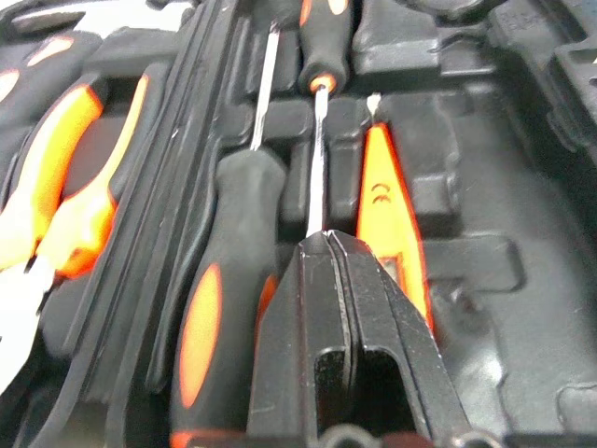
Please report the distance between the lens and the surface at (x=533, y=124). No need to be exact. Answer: 13 cm
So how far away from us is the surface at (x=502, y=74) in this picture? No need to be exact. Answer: 15 cm
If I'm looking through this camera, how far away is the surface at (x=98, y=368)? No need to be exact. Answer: 9 cm
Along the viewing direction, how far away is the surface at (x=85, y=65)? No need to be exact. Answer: 17 cm
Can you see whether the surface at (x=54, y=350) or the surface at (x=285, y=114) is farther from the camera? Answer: the surface at (x=285, y=114)
